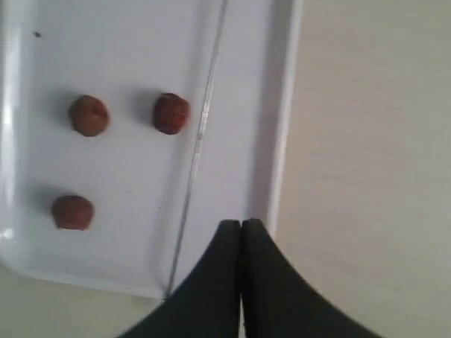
For alignment with the white tray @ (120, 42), the direction of travel is left.
In the camera picture, the jaws need to travel toward the white tray by going up.
Looking through the wrist camera, the vertical separation between the gripper's forward line and the thin metal skewer is 4.0 cm up.
Laterally, the thin metal skewer lies away from the gripper tips by 1.6 cm left.
Looking down the gripper's axis, the fingertips are behind the white tray by 15.9 cm.
The fingertips would draw even with the thin metal skewer after a forward move of 15.3 cm.
